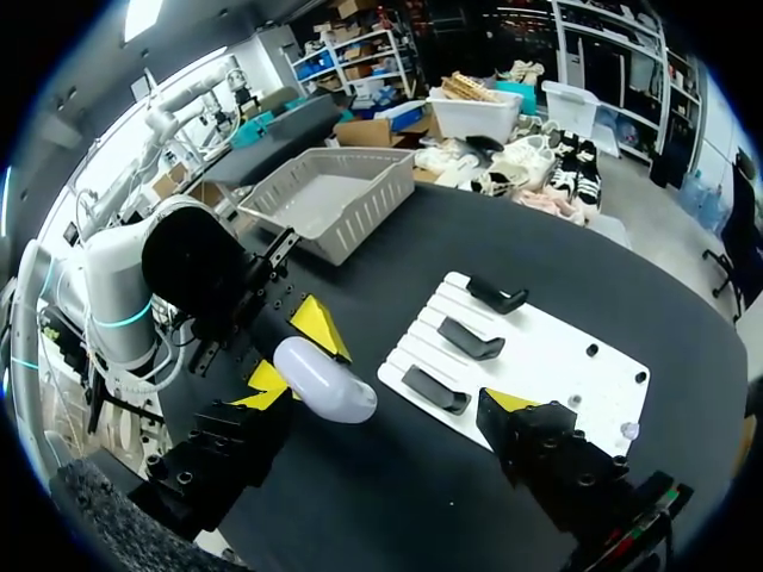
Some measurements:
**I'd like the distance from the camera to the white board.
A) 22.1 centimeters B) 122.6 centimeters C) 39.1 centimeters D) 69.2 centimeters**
A) 22.1 centimeters

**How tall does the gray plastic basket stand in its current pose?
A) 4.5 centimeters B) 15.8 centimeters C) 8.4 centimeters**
C) 8.4 centimeters

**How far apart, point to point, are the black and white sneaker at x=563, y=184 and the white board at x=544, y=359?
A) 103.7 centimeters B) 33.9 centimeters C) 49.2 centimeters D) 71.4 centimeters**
D) 71.4 centimeters

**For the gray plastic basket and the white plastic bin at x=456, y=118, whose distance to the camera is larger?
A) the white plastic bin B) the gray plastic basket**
A) the white plastic bin

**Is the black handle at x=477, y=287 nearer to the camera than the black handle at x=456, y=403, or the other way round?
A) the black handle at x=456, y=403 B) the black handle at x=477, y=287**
A) the black handle at x=456, y=403

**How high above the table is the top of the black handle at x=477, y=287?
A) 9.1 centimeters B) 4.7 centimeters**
B) 4.7 centimeters

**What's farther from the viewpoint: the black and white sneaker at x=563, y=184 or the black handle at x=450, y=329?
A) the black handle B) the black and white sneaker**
B) the black and white sneaker

